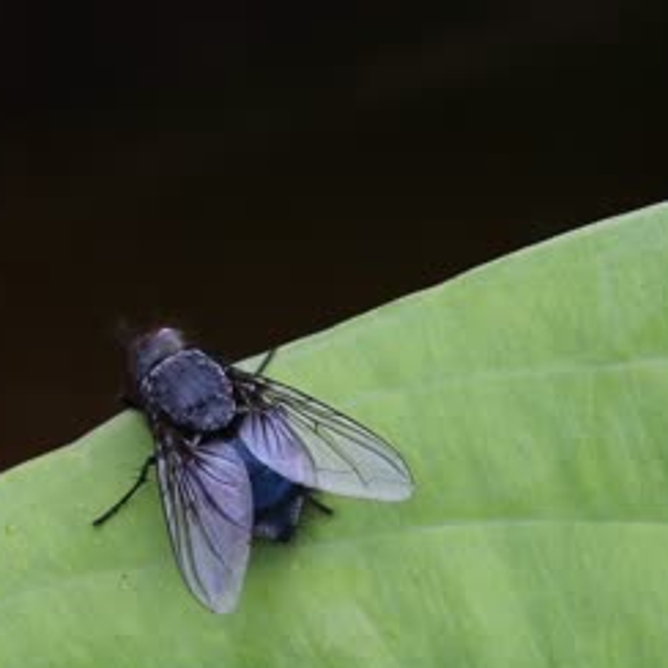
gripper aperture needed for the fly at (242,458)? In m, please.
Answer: 0.011 metres.
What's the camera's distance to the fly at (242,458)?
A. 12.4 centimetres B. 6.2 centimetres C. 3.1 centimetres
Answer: A.
